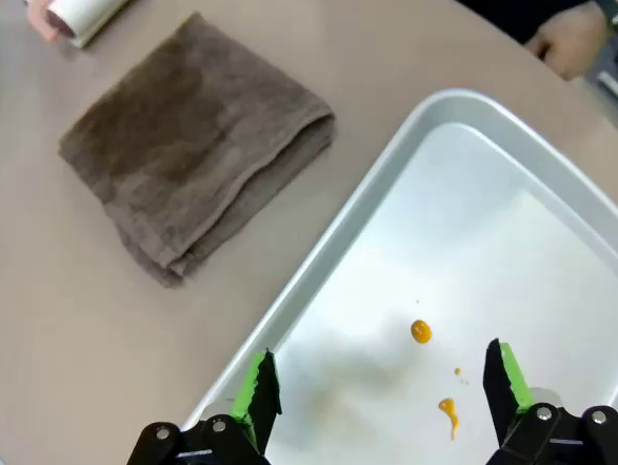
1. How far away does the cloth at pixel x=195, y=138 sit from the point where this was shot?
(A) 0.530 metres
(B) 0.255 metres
B
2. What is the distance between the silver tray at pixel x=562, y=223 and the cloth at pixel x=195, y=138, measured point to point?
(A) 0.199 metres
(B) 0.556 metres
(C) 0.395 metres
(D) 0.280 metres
D
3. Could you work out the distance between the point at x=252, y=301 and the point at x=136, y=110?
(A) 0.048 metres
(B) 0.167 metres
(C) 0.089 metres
B
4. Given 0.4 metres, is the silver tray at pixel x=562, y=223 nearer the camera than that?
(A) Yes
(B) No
A
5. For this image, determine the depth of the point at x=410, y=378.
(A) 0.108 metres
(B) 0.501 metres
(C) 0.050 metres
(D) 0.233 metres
D
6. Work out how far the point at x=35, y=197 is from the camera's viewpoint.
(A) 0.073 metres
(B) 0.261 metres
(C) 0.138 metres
B
